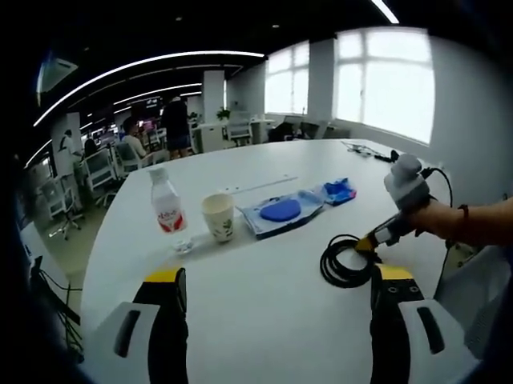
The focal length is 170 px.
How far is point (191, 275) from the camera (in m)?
0.252
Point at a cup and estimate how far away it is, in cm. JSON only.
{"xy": [216, 206], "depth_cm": 34.1}
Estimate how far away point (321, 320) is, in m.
0.191
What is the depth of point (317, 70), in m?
2.454
